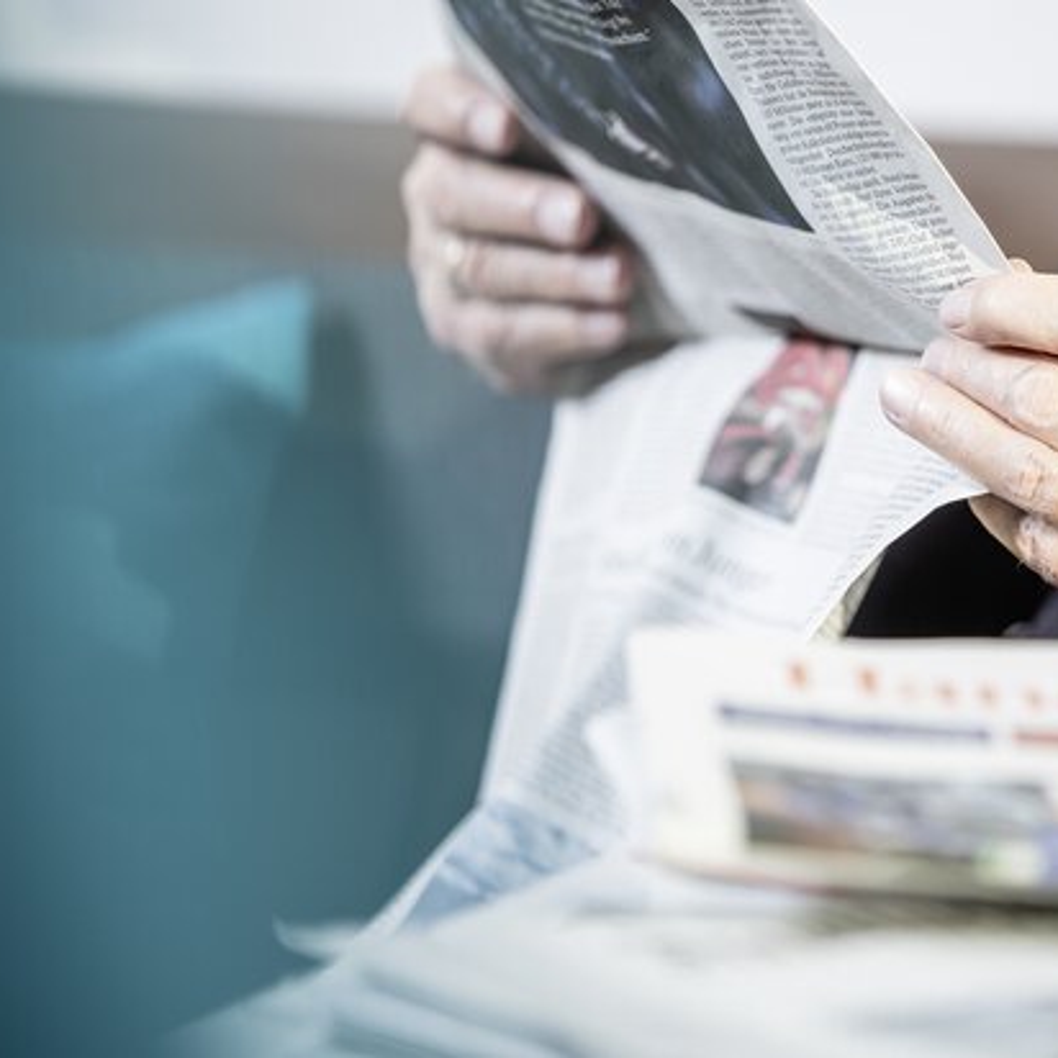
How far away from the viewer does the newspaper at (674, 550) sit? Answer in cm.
About 112.5 centimeters
